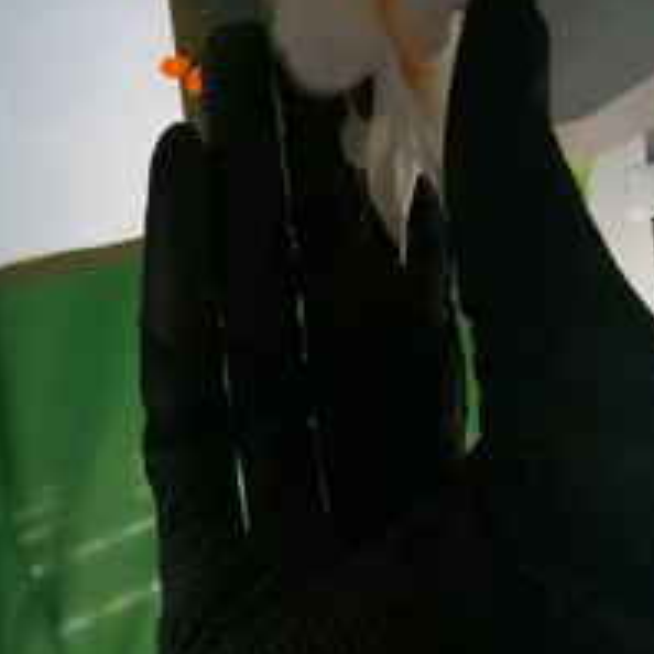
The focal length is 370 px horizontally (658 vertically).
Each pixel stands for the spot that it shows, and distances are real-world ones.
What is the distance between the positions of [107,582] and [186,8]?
1.150 metres

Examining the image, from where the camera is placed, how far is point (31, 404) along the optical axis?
1000 mm

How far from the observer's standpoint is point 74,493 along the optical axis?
3.374 feet

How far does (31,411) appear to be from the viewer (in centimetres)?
100.0

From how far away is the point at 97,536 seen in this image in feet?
3.419

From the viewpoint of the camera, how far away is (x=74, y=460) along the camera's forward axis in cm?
103.1

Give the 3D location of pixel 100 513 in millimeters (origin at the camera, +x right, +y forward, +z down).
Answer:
(-628, 1047, 291)

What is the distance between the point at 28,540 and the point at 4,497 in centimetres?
8.3

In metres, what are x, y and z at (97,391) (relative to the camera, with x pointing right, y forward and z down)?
(-0.643, 1.057, 0.101)

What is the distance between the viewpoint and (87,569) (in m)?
1.030

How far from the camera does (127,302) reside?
42.84 inches

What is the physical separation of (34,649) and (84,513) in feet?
0.683

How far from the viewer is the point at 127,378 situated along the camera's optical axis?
3.556 ft
